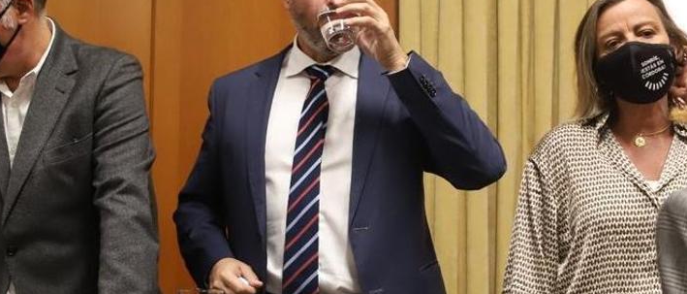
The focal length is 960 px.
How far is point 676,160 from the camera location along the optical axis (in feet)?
6.26

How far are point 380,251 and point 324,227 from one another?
0.46ft

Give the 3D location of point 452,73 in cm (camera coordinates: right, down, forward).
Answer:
(37, -25, 333)

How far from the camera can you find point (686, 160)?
191 cm

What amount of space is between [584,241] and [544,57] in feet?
5.09

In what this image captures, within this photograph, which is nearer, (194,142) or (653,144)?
(653,144)

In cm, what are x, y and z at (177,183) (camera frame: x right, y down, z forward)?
(-60, 13, 345)

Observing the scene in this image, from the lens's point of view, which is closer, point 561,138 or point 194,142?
point 561,138

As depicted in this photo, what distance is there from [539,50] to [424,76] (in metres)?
1.43

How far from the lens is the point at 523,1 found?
3.36m

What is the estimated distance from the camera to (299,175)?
213 cm

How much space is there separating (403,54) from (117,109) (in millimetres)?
621

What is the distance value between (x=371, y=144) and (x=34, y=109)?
0.73 metres

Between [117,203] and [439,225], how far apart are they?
158 centimetres

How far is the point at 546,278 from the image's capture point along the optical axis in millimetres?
1934

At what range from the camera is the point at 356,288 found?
2049mm

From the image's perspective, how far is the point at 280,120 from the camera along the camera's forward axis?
2.21 m

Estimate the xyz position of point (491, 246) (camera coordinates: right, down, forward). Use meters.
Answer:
(0.51, 0.35, 3.32)

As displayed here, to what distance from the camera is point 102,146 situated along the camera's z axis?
2.01m

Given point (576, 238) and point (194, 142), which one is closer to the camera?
point (576, 238)

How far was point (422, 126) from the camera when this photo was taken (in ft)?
6.62
